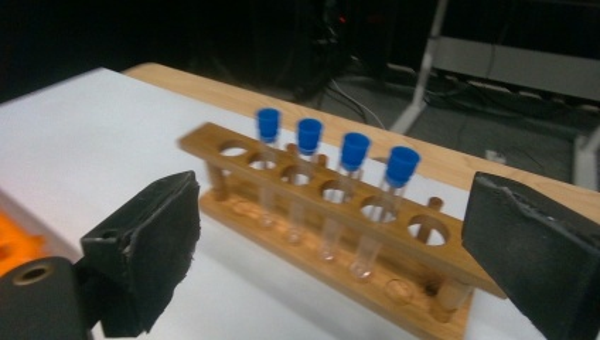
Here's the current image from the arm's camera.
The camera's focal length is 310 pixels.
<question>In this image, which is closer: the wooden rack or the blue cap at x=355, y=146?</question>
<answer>It looks like the blue cap is nearer.</answer>
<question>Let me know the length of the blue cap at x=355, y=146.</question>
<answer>Around 2.2 cm long.</answer>
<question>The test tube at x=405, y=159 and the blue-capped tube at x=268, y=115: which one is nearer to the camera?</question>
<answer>I'd say the test tube.</answer>
